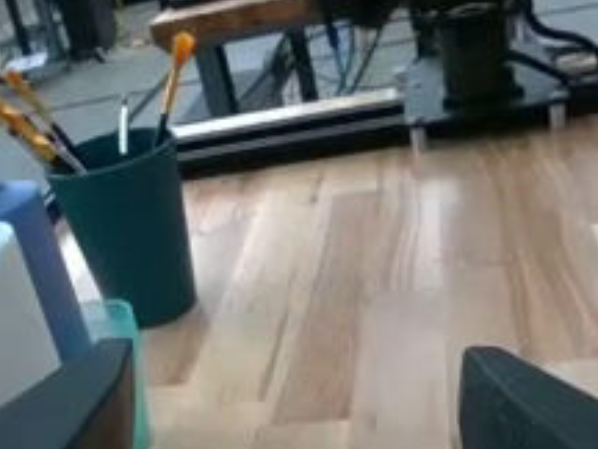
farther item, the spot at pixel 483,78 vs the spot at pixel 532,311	spot at pixel 483,78
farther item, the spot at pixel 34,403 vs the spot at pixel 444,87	spot at pixel 444,87
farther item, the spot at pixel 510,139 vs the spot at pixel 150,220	spot at pixel 510,139
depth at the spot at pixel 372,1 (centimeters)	52
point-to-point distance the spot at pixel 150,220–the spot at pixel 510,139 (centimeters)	26
